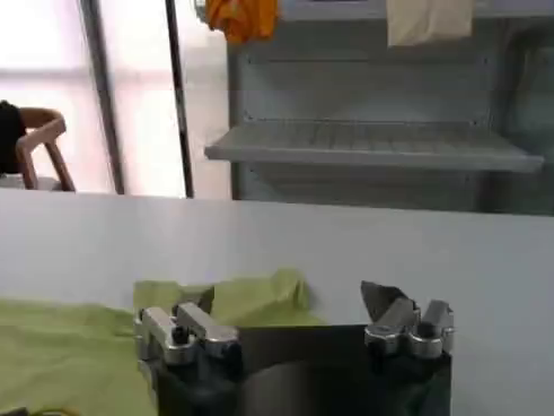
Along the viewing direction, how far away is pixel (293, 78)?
Roughly 1.33m.
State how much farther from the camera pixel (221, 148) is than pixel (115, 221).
It's 0.60m deeper.
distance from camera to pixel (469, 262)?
It's about 0.37m away.
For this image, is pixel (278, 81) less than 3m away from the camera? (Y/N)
Y
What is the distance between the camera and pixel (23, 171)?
1.31m or so.
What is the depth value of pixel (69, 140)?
It's about 1.90m away.
